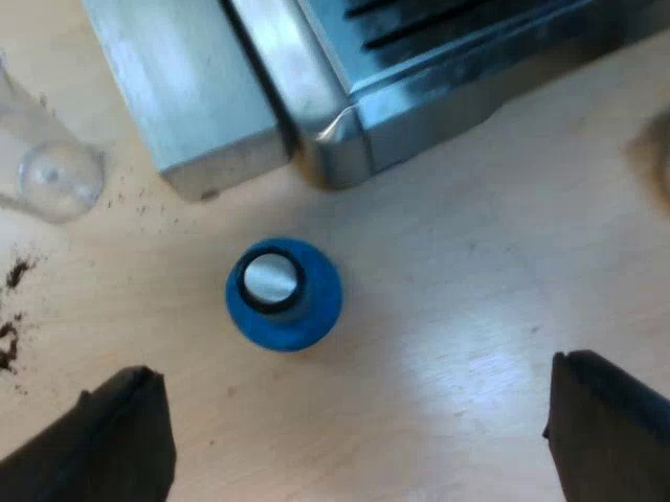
will need to grip the upright blue tamper at (284, 294), how wide is it 51 millimeters
Work out whether the espresso machine at (419, 73) or the wooden table at (471, 261) is the more distant one. the wooden table
